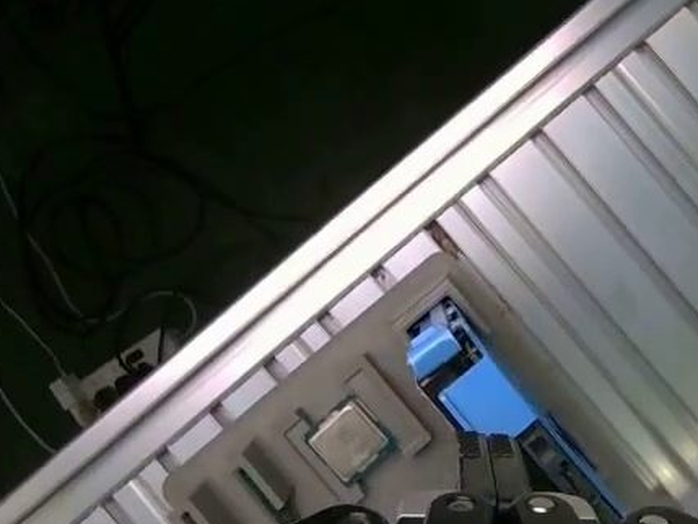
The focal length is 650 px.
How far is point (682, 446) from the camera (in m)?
0.36
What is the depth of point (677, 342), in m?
0.37
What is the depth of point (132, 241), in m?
1.19
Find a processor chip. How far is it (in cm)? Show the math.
Location: (349, 438)
Edge pixels: (327, 416), (370, 465)
Size in the image = sqrt((370 - 327)^2 + (465 - 416)^2) = 65 px
True size: about 3.5 cm
Depth = focal length * true size / size in the image = 650 * 3.5 / 65 = 35.0 cm
